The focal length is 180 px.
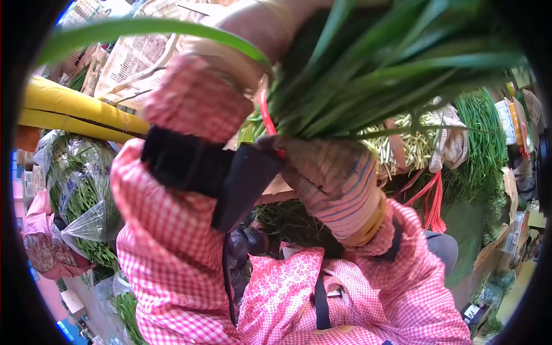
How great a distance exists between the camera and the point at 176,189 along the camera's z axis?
9.8 cm

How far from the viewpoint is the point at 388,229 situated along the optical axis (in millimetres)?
146

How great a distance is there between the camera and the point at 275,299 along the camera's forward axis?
289mm

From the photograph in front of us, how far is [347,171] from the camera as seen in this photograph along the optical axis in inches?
4.46

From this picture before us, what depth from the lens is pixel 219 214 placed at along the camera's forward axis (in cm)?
12.1

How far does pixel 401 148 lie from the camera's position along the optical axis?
1.051 ft

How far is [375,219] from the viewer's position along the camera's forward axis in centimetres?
13.9

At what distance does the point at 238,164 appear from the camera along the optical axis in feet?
0.39

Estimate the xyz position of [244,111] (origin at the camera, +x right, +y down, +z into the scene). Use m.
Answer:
(-0.025, -0.041, 0.110)

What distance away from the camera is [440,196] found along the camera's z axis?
398mm
